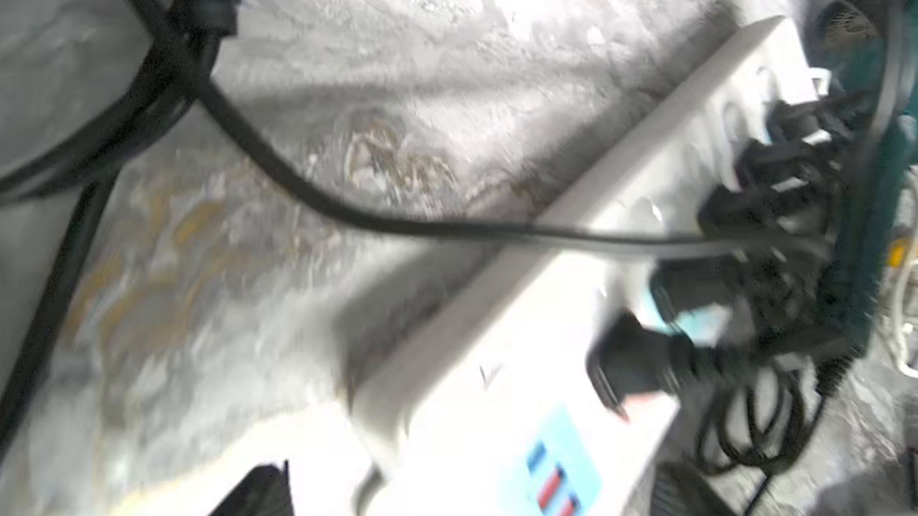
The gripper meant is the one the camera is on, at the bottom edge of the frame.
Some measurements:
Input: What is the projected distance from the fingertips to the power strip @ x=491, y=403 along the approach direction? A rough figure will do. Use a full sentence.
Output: Ignoring sideways offset, the power strip @ x=491, y=403 is ahead of the fingertips along the approach axis by 0.04m.
